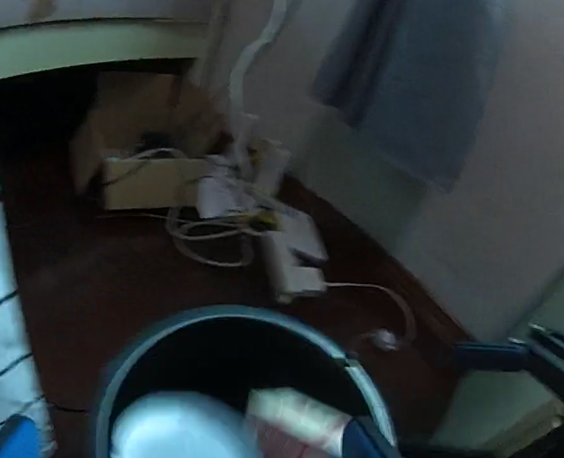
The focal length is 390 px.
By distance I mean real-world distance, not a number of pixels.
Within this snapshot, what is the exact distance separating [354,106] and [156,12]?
0.458 metres

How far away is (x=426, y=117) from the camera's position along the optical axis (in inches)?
21.17

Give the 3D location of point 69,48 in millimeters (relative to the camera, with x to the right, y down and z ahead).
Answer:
(-374, -375, 619)

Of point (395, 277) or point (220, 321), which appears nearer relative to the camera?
point (220, 321)

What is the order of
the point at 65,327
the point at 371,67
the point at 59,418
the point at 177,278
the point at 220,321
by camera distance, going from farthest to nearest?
1. the point at 177,278
2. the point at 371,67
3. the point at 65,327
4. the point at 59,418
5. the point at 220,321

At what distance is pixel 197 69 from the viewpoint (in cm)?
93.8

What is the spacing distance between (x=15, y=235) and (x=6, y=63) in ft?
1.078

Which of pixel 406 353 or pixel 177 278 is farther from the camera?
pixel 406 353

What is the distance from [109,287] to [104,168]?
24.5 cm

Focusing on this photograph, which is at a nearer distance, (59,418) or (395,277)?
(59,418)

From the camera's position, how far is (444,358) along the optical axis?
761 millimetres

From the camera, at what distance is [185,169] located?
0.765 meters

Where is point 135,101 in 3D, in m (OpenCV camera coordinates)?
(-0.332, -0.321, 0.863)

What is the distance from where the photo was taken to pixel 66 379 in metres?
0.437

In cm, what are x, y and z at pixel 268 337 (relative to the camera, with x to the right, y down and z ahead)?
(-1.1, 9.9, 35.0)

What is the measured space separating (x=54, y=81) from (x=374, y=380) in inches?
38.23

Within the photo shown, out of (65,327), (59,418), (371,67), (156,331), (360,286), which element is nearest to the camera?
(156,331)

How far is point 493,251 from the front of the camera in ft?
2.276

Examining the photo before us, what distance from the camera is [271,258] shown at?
72.4 centimetres

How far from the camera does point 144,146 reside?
34.65 inches

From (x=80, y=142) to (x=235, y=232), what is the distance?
1.356ft

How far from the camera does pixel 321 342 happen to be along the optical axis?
0.344 meters

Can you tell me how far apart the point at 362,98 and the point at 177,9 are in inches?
18.24
